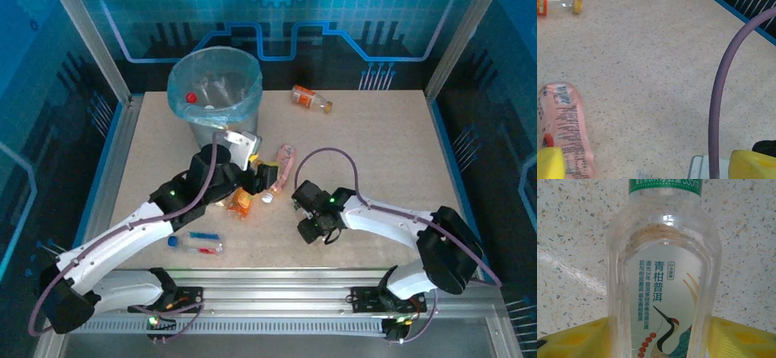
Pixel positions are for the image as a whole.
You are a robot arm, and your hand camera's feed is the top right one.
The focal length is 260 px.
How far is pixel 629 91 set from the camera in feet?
1.536

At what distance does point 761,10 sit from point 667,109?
0.436 metres

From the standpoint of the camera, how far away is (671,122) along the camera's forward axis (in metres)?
0.452

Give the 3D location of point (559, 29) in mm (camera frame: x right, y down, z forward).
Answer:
(-206, -128, 519)

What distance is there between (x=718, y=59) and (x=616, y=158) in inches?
12.85

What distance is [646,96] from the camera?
47.1 centimetres

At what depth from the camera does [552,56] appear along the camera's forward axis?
472 mm

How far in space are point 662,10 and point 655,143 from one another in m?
0.371

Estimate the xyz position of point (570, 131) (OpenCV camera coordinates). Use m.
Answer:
(-0.112, 0.055, 0.332)

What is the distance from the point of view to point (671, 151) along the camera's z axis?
41.7 cm

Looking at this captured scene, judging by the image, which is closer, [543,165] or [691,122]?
[543,165]

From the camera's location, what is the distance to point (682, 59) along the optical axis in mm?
554

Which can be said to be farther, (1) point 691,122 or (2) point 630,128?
(1) point 691,122

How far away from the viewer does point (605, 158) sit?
15.12 inches

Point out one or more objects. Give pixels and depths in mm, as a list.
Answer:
- pink bottle [567,135]: 326 mm

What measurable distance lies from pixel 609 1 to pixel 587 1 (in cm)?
5.5

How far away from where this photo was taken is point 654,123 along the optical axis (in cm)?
44.1

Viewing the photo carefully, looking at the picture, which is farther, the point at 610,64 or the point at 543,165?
the point at 610,64
